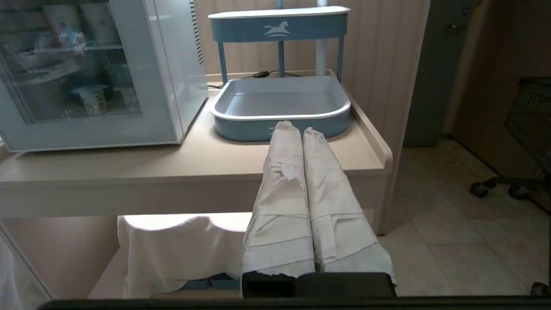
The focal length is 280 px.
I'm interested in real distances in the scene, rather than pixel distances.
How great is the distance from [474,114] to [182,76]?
2338 mm

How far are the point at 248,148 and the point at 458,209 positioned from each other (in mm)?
1598

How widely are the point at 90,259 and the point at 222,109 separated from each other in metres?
0.640

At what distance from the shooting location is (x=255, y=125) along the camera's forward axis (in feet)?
2.014

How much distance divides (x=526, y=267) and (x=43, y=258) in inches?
76.95

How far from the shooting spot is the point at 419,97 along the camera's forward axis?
7.164 ft

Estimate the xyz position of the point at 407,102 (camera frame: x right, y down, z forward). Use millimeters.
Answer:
(537, -227, 1166)

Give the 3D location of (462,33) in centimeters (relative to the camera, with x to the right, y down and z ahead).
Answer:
(131.5, -87.8, 198.2)

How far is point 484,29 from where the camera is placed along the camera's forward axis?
204.3cm

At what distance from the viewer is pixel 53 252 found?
738mm

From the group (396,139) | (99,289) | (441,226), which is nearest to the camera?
(99,289)

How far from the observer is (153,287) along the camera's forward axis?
2.713 feet

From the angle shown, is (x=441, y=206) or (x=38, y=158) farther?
(x=441, y=206)

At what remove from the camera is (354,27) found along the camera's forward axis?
1.028 m

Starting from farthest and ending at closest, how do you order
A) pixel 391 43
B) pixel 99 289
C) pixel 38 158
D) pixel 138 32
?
pixel 391 43 > pixel 99 289 > pixel 38 158 > pixel 138 32

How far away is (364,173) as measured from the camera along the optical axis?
0.532 meters

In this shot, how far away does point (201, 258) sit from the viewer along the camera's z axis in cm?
78.3

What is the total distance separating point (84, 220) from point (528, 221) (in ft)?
7.059

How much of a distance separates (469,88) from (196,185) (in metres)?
2.460

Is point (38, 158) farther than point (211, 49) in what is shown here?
No

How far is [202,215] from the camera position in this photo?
0.770m

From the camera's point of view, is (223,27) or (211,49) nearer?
(223,27)

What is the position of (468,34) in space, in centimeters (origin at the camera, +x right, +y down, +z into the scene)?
(142.3, -91.2, 208.1)
